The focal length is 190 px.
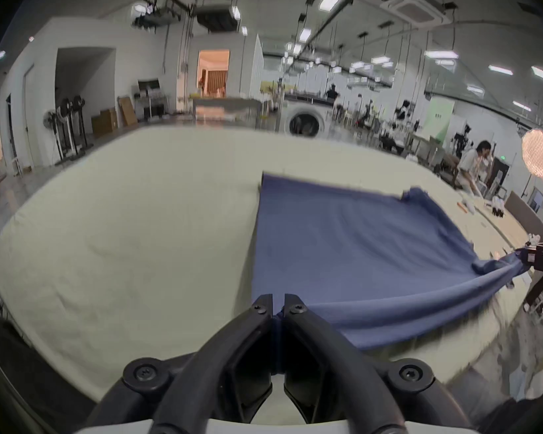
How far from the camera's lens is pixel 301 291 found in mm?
179

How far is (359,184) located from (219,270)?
1.579 feet

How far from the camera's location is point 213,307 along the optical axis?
7.89 inches

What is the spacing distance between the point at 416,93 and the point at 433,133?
2.492 metres

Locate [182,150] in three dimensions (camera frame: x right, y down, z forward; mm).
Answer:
(-323, -237, 602)

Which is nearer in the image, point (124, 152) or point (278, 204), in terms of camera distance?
point (278, 204)

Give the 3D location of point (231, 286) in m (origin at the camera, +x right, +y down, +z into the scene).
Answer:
(-0.052, 0.089, 0.228)

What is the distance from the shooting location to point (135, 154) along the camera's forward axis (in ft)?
1.800

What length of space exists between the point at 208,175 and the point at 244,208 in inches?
6.85

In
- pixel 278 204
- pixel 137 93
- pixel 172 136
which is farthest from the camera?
pixel 137 93

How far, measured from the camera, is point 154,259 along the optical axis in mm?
238

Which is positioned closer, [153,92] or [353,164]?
[353,164]

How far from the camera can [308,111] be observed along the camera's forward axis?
1829 mm

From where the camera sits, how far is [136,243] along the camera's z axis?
0.833ft

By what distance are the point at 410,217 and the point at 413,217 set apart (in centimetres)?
1.3

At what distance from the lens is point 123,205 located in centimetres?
32.2

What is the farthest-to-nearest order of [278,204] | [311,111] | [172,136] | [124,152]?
[311,111] → [172,136] → [124,152] → [278,204]

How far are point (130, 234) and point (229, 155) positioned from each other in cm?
42.3

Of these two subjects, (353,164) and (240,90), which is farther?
(240,90)

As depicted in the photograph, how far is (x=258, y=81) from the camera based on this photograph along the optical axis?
6014 millimetres

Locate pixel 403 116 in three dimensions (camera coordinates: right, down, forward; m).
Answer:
(3.377, -2.608, 3.567)

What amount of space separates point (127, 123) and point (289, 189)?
554.1 cm

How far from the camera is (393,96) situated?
16.395 feet
